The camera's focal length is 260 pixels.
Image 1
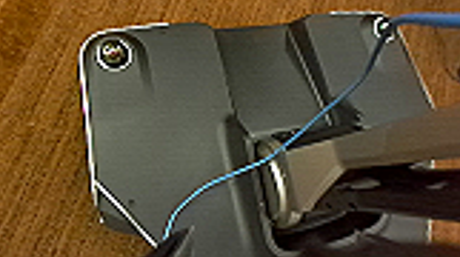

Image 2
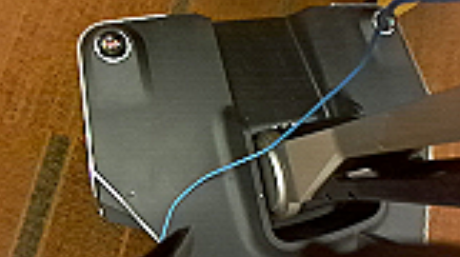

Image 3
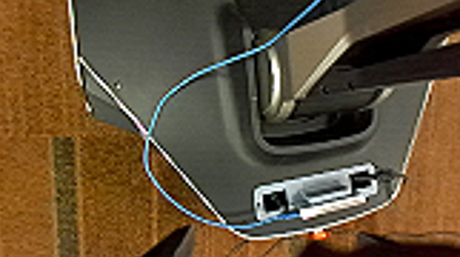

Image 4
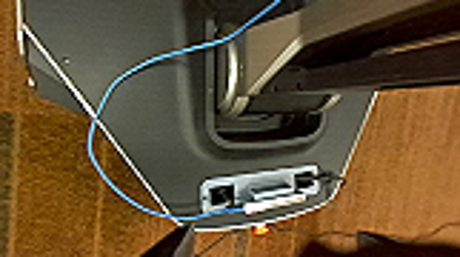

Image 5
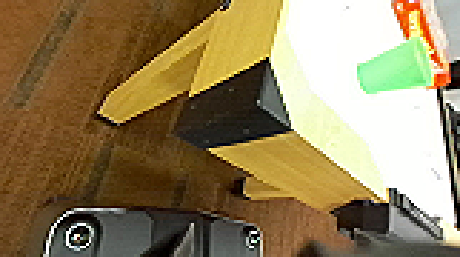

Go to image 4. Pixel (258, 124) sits 47.5 cm from the camera.
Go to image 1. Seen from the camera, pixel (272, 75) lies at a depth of 50.4 cm.
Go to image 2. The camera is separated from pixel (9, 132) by 60.5 cm.
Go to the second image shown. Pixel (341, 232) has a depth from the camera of 38.7 cm.
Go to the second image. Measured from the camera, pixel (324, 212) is 44.2 cm away.
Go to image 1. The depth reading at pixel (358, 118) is 48.4 cm.
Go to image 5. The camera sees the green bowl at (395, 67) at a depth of 37.3 cm.
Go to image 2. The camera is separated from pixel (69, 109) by 64.0 cm.
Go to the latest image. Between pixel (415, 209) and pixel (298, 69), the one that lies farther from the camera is pixel (415, 209).
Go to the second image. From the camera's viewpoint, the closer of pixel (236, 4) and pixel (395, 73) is pixel (395, 73).
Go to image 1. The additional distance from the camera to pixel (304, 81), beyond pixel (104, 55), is 11.1 cm.
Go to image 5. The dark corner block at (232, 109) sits 24.8 cm from the camera.
